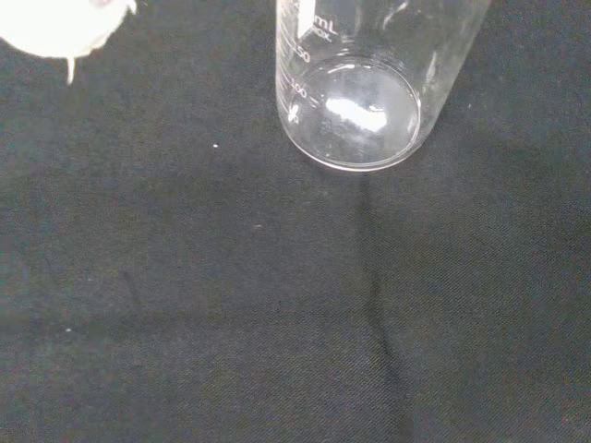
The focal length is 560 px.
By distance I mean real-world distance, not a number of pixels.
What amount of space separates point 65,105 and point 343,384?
0.498 ft

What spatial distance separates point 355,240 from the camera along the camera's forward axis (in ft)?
0.689

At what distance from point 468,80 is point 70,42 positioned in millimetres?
168

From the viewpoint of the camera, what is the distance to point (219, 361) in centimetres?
19.2

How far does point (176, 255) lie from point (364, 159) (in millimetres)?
81

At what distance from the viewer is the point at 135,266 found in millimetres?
202

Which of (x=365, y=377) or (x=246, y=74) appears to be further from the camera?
(x=246, y=74)

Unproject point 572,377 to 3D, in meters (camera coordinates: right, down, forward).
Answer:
(0.095, 0.054, 0.197)

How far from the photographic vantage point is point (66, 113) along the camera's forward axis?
0.224 meters

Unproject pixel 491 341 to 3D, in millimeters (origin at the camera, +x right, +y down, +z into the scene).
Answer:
(68, 42, 199)

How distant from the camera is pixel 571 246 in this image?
214mm

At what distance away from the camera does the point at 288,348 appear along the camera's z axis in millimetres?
194

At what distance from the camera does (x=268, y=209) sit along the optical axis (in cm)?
21.3

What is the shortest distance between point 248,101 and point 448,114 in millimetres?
82

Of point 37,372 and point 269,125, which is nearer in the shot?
point 37,372

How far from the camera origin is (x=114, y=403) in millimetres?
185
